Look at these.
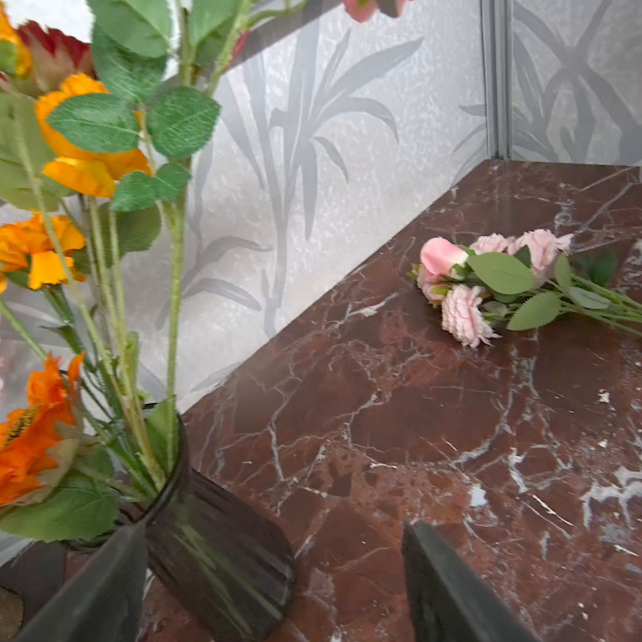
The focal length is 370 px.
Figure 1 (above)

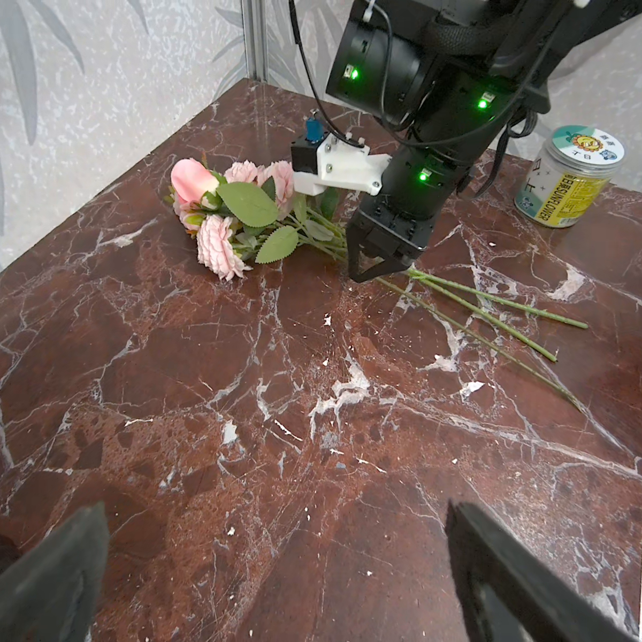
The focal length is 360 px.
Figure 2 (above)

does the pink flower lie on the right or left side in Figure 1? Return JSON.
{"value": "right"}

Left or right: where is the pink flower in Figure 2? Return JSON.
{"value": "left"}

